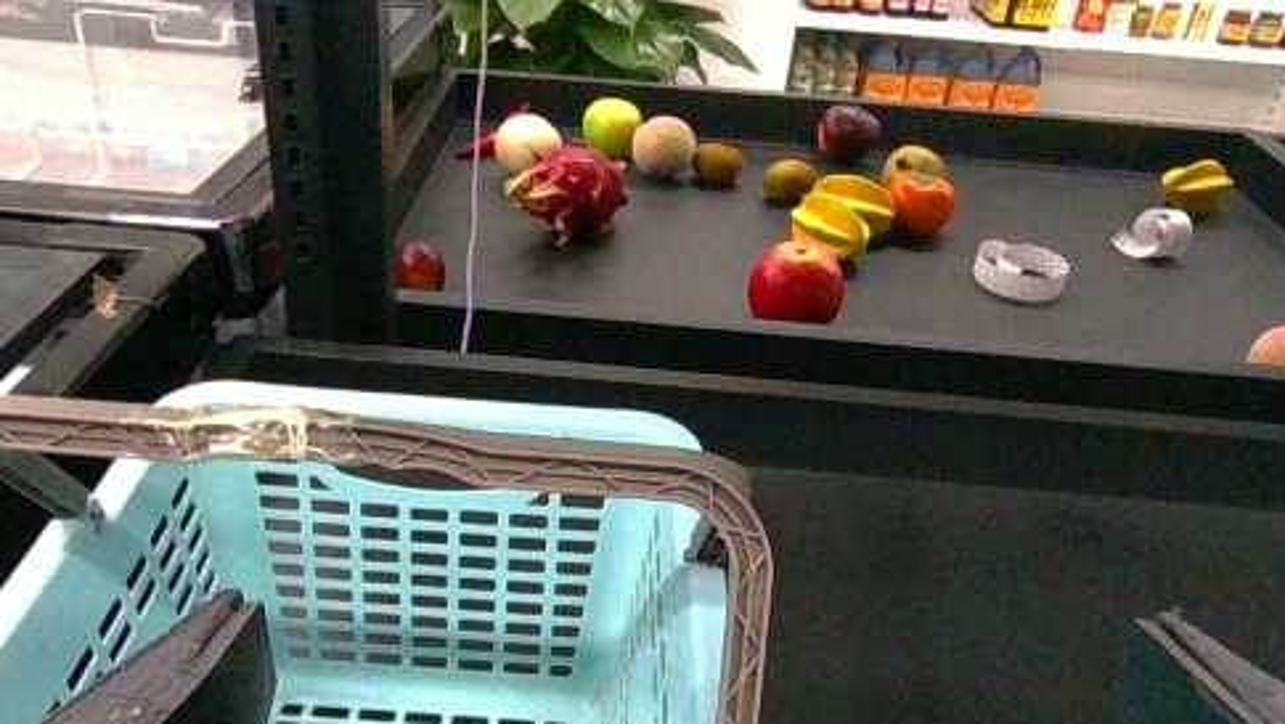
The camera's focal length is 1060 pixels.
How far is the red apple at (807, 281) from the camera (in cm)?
108.3
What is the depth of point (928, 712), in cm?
67.1
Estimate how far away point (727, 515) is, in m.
0.335
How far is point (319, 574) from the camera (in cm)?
62.0
